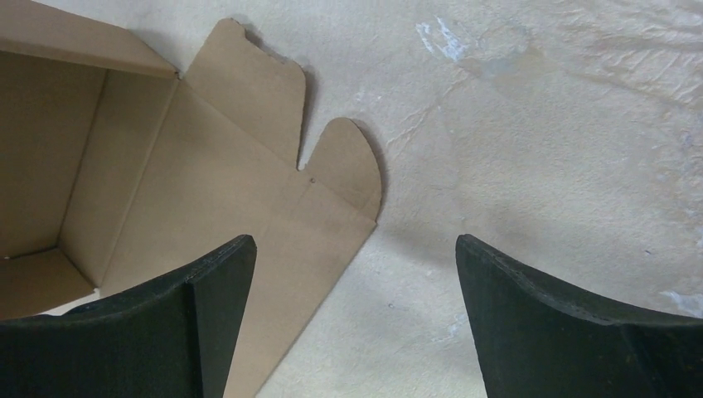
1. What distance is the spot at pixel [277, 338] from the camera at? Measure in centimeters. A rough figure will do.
Looks like 22 cm.
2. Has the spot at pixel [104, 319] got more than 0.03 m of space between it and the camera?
Yes.
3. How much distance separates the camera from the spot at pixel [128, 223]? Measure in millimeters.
That's 243 mm.
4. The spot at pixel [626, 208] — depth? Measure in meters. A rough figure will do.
0.15 m.
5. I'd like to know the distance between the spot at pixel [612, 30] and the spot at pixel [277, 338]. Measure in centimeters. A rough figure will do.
approx 23 cm
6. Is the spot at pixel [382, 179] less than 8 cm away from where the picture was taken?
No.
